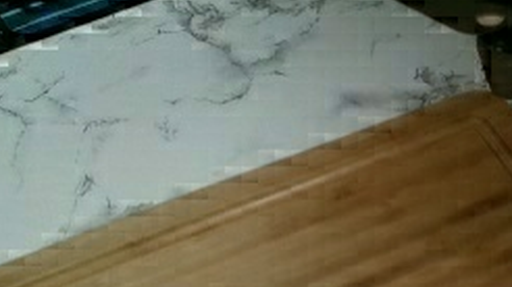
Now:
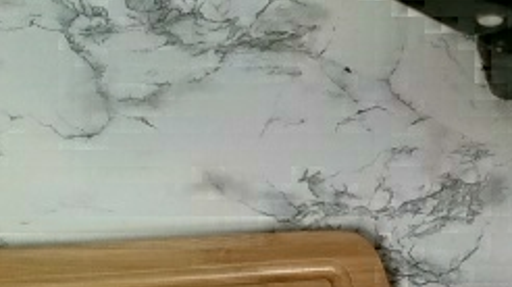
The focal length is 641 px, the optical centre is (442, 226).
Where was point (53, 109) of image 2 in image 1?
[202, 86]
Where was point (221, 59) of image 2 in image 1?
[318, 11]
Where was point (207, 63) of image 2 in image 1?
[308, 17]
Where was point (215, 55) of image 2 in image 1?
[311, 9]
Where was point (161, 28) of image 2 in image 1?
[261, 4]
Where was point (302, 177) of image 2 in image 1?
[416, 75]
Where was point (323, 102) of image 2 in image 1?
[410, 17]
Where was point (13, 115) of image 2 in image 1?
[173, 100]
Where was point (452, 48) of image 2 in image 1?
out of view
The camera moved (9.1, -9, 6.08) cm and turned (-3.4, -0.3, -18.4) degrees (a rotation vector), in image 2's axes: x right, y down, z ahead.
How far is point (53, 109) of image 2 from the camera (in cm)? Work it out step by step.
Same point in image 1: (202, 86)
Lens distortion: small
With the camera's turn undone = (202, 86) rotated by (3.4, 0.3, 18.4) degrees = (265, -23)
Parallax in x = 265 - 53 = 212 px
Pixels from centre = 265 - 442 = -177 px
Depth = (focal length * move right - pixels from centre * move ahead) / parallax = (641 * 9.1 - (-177) * 6.08) / 212 = (5833.1 - (-1076.16)) / 212 = 6909.26 / 212 = 32.6 cm
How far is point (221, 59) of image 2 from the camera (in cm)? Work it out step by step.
Same point in image 1: (318, 11)
Lens distortion: small
With the camera's turn undone = (318, 11) rotated by (3.4, 0.3, 18.4) degrees = (401, -60)
Parallax in x = 401 - 221 = 180 px
Pixels from centre = 401 - 442 = -41 px
Depth = (focal length * move right - pixels from centre * move ahead) / parallax = (641 * 9.1 - (-41) * 6.08) / 180 = (5833.1 - (-249.28)) / 180 = 6082.38 / 180 = 33.8 cm
